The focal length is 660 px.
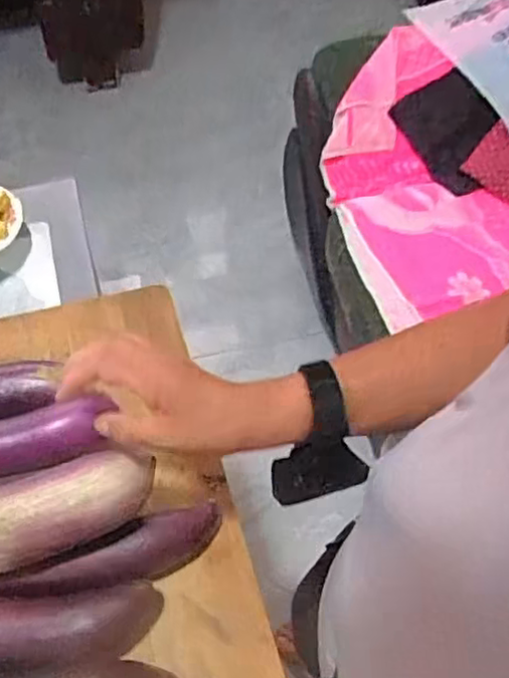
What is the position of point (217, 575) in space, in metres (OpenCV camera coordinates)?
(-0.032, 0.202, 0.537)

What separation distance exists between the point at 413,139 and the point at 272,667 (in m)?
1.106

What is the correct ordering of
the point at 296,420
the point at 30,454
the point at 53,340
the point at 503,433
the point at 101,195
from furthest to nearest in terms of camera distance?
the point at 101,195, the point at 53,340, the point at 30,454, the point at 296,420, the point at 503,433

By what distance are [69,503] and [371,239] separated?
0.922m

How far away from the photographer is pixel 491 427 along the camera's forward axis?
12.15 inches

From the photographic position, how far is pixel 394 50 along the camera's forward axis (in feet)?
4.720

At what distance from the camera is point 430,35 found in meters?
1.478

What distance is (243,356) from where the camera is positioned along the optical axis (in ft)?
5.574

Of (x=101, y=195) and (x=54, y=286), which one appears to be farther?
(x=101, y=195)

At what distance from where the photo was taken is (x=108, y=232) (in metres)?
2.099

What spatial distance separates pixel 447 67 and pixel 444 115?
0.403ft

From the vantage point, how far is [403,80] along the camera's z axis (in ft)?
4.663

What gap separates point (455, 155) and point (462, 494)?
1.173 m

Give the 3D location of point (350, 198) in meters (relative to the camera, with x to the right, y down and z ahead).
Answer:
(0.175, -0.257, 1.369)

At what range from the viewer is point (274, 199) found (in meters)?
2.195

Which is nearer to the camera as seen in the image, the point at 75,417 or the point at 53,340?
the point at 75,417

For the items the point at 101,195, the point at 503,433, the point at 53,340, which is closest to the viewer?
the point at 503,433

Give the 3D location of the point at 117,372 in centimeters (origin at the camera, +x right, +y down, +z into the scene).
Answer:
(-9.3, 2.4, 43.3)

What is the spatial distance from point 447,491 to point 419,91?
1253 millimetres

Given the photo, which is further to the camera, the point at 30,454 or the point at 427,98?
the point at 427,98

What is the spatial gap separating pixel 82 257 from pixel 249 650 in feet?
3.228

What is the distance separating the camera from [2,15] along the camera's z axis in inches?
86.82

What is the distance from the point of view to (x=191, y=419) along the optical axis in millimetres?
432
